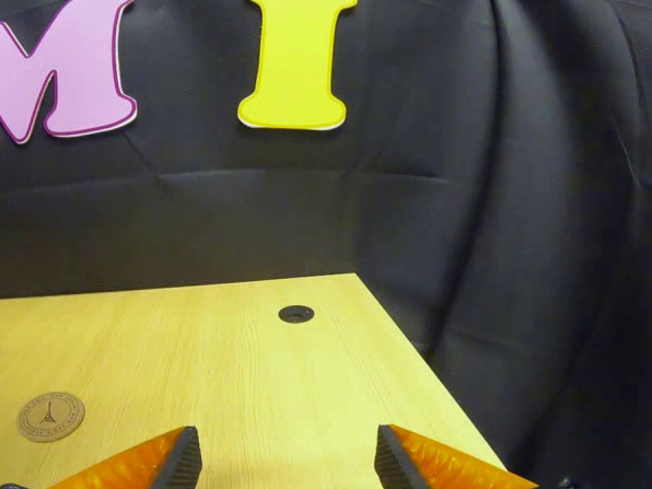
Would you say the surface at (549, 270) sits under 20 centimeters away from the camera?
no
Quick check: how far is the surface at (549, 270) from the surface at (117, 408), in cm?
64.6 centimeters
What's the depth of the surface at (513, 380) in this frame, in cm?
55.2 centimeters
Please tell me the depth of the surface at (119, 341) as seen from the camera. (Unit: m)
0.406 meters
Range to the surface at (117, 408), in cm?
28.1 centimeters
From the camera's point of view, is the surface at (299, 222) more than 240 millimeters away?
yes
